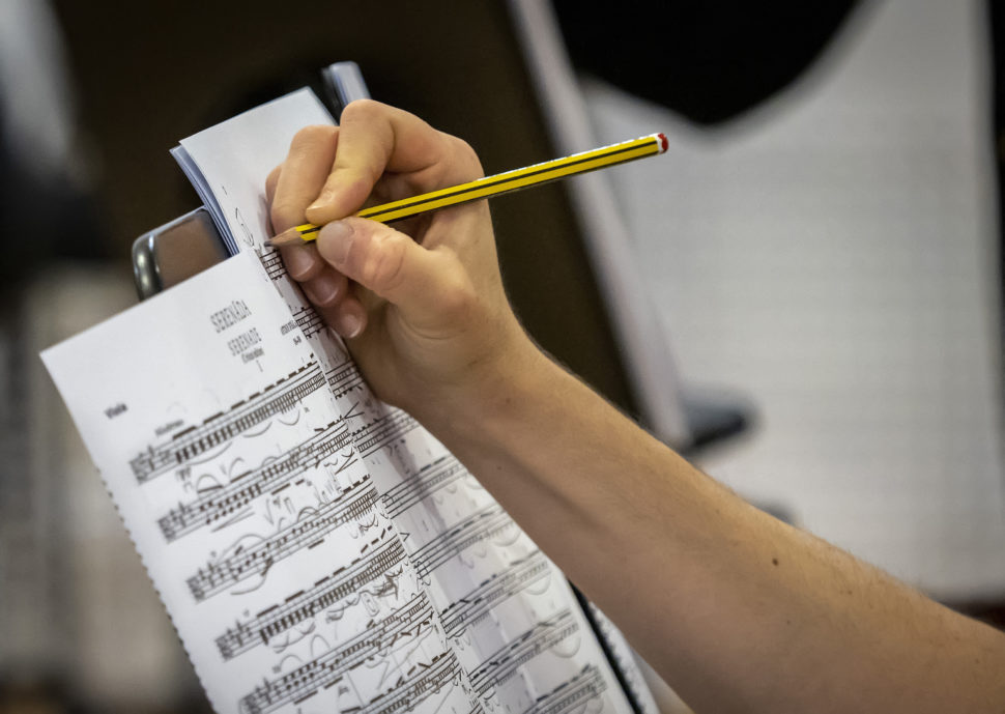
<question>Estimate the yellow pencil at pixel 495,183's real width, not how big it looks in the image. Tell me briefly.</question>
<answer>I'd say 0.7 centimeters.</answer>
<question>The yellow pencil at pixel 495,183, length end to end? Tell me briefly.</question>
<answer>16.0 centimeters end to end.</answer>
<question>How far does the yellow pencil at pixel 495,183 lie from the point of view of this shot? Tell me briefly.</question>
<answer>Roughly 45.5 centimeters from the viewpoint.</answer>
